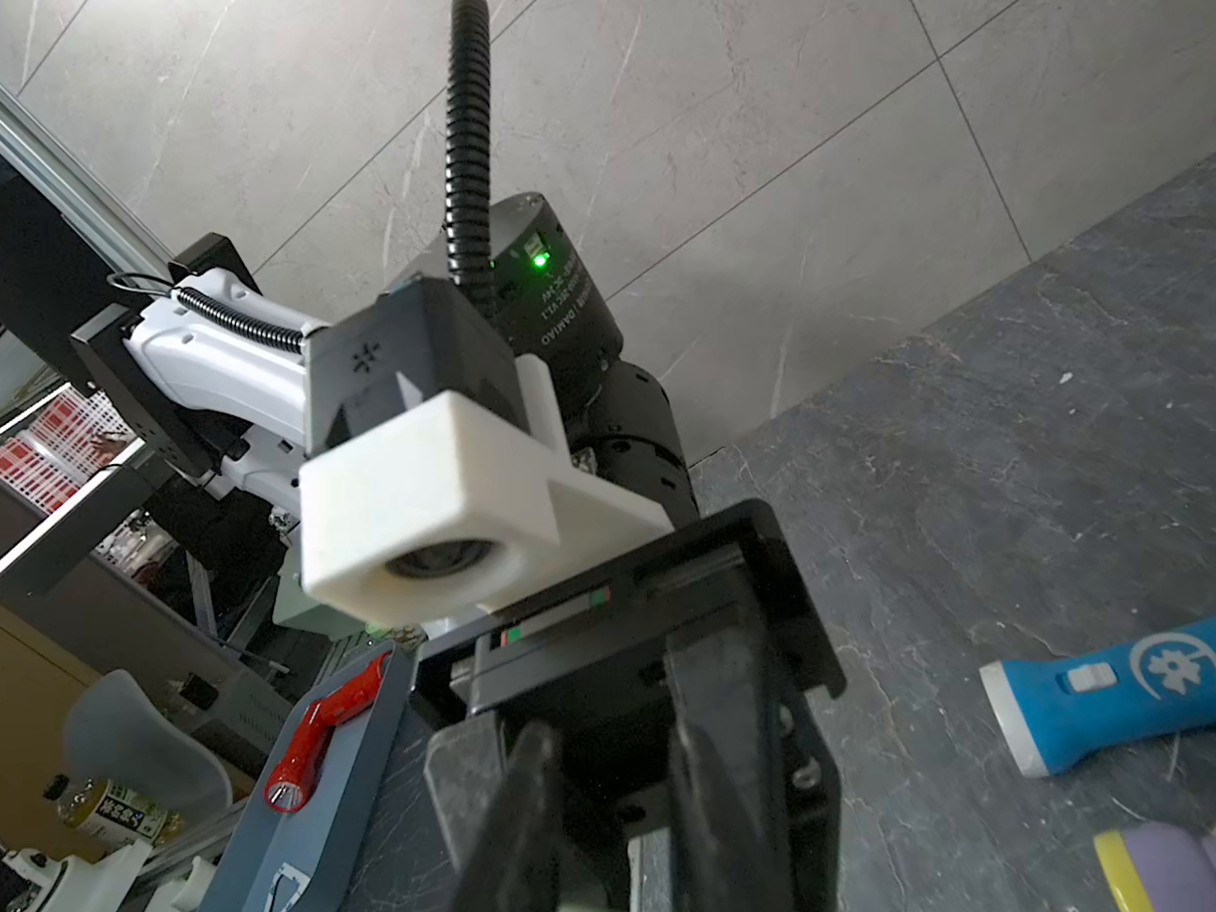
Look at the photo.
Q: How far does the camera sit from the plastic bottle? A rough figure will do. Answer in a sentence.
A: It's 94 cm away.
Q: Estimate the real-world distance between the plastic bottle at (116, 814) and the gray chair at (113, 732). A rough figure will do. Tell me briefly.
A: approx 10 cm
